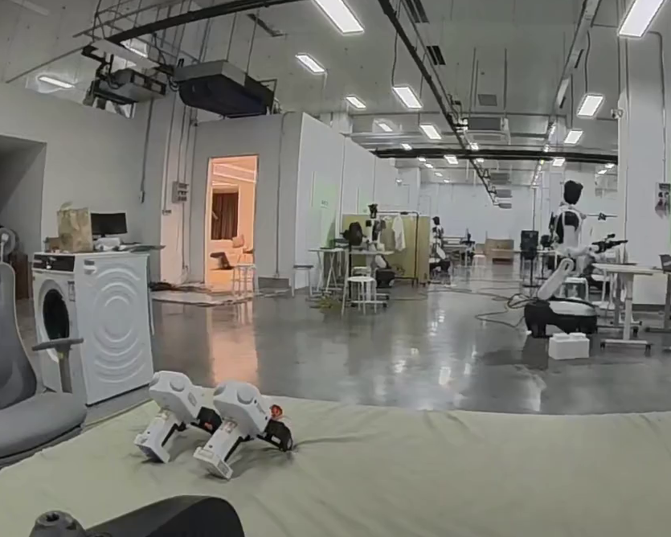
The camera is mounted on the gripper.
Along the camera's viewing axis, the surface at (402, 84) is 7347 millimetres out.
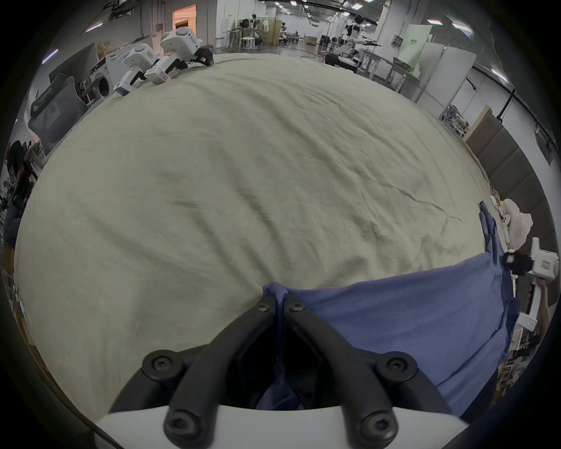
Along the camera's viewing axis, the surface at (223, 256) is 99 millimetres out.
